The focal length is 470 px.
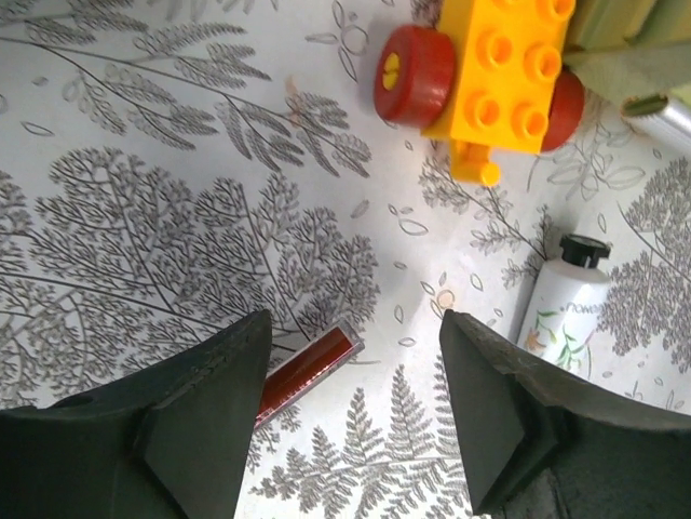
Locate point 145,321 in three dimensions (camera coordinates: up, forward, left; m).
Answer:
(-0.019, 0.141, 0.060)

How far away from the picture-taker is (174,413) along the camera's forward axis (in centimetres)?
7.6

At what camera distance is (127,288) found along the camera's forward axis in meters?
0.14

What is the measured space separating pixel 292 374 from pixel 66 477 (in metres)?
0.10

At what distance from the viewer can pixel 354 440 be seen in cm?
17.7

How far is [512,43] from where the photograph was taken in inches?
4.76

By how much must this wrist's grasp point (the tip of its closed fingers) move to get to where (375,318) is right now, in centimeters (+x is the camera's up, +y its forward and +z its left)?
(-0.1, 1.7, -0.9)

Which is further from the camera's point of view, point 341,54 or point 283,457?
point 283,457

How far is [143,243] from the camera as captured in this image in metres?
0.14

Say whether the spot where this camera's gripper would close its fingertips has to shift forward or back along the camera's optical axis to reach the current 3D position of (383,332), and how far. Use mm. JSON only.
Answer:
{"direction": "forward", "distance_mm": 20}

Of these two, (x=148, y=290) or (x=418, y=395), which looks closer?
(x=148, y=290)

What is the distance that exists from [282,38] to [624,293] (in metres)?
0.18

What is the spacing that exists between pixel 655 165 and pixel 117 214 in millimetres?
205

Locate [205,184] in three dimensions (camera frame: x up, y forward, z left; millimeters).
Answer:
(22, 137, 41)

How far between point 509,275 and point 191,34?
136 mm

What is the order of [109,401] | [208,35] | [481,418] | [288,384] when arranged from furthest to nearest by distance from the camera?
[288,384]
[208,35]
[481,418]
[109,401]

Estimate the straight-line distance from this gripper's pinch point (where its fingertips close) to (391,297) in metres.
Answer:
0.02

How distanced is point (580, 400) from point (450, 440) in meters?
0.13

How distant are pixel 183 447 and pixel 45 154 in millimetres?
89

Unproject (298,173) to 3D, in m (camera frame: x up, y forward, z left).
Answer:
(0.026, 0.144, 0.014)

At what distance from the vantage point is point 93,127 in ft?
0.41

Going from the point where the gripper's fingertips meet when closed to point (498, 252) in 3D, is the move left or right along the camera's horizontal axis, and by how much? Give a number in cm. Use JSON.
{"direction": "right", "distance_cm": 5.6}

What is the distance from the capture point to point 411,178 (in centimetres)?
15.7

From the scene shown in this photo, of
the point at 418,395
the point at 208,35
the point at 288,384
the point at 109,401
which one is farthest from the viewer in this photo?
the point at 418,395

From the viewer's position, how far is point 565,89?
0.448 feet

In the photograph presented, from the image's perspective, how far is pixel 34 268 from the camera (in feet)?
0.42

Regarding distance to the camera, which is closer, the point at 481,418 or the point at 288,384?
the point at 481,418
